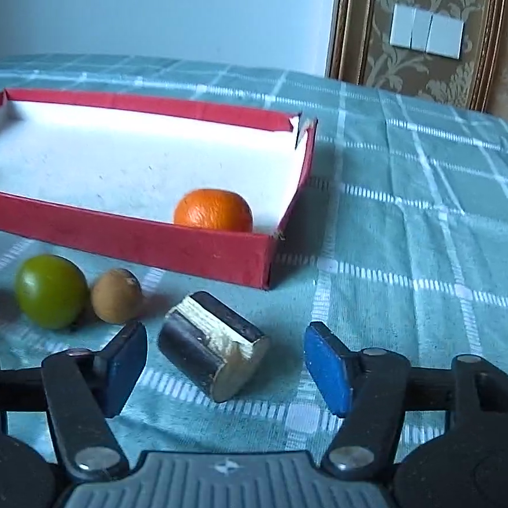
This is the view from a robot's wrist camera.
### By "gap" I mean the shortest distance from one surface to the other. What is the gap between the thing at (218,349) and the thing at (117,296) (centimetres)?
2.9

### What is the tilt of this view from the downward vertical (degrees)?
53

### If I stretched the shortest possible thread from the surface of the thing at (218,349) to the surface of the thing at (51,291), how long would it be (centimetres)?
4.2

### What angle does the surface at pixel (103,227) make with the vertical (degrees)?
7

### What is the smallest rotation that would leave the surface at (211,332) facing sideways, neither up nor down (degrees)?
73

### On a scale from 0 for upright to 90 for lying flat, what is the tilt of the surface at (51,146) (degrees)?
88

